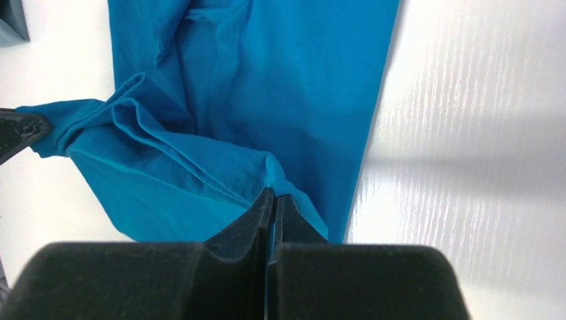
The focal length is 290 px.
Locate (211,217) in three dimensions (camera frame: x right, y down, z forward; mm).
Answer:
(-58, 45, 221)

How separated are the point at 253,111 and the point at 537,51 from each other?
157 millimetres

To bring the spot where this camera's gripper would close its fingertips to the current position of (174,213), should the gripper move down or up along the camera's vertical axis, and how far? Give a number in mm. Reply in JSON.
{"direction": "down", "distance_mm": 26}

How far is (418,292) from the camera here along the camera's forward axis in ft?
0.098

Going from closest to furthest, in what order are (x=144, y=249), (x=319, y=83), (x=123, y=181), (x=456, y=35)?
(x=144, y=249) → (x=456, y=35) → (x=319, y=83) → (x=123, y=181)

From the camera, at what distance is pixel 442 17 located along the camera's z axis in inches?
5.77

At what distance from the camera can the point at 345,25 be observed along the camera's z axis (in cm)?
16.6

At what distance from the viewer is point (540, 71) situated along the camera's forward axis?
0.439 feet

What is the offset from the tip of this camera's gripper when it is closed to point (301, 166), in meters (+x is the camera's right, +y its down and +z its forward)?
(0.014, -0.014, 0.046)

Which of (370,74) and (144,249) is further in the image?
(370,74)

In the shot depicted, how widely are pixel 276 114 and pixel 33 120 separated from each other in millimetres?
163

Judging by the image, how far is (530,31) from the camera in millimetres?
132

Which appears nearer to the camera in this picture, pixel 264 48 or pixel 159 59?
pixel 264 48

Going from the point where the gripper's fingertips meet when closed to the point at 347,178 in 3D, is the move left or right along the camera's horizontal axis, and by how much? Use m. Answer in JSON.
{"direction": "right", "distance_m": 0.044}

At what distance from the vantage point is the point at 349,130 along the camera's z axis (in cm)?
17.8

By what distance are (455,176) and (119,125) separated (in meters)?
0.195

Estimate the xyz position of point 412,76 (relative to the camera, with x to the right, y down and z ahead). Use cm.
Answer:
(6.9, -4.5, 15.9)

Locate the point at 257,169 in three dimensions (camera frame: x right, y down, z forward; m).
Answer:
(-0.017, 0.006, 0.156)

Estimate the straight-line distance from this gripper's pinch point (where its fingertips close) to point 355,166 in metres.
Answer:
0.060

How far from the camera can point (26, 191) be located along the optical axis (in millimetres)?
424

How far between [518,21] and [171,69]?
215 mm

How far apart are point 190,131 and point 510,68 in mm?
201

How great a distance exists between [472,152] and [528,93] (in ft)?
0.120

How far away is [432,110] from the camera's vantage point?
0.519 ft

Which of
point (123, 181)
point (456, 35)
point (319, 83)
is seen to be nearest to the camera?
point (456, 35)

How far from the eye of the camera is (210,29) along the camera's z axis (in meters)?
0.204

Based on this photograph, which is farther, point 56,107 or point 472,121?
point 56,107
